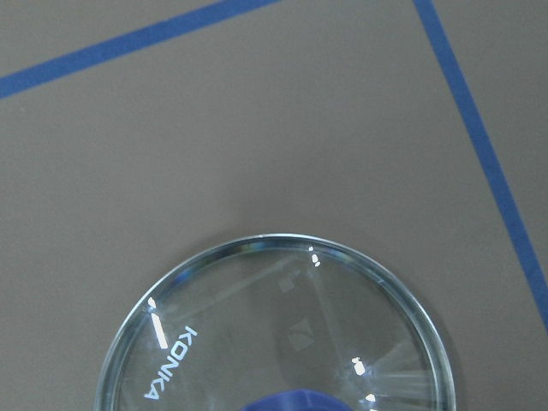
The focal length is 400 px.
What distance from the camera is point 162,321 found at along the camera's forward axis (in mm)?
197

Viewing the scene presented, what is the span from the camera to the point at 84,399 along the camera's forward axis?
194 millimetres

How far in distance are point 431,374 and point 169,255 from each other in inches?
5.83

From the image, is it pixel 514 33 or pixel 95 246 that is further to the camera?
pixel 514 33

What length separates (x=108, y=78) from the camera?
7.90 inches

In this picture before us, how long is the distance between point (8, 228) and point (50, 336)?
57mm

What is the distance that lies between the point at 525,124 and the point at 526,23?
5.7cm

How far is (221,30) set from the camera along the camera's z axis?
20.6 cm

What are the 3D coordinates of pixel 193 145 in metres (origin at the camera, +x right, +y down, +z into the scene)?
(-0.041, -0.032, 0.203)

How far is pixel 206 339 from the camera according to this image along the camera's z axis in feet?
0.65

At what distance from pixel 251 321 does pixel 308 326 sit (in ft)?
0.10

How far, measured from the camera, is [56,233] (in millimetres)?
196

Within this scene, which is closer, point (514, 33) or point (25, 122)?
point (25, 122)

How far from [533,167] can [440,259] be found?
0.07 m

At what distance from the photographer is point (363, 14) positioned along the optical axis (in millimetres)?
213

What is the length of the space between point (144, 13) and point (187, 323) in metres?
0.16

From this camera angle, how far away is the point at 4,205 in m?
0.20

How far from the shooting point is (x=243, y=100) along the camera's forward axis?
0.21m

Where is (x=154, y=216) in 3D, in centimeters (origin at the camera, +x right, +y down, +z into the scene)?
(-6.0, 0.5, 20.0)

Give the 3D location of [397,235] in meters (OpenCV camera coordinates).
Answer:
(0.065, 0.015, 0.210)
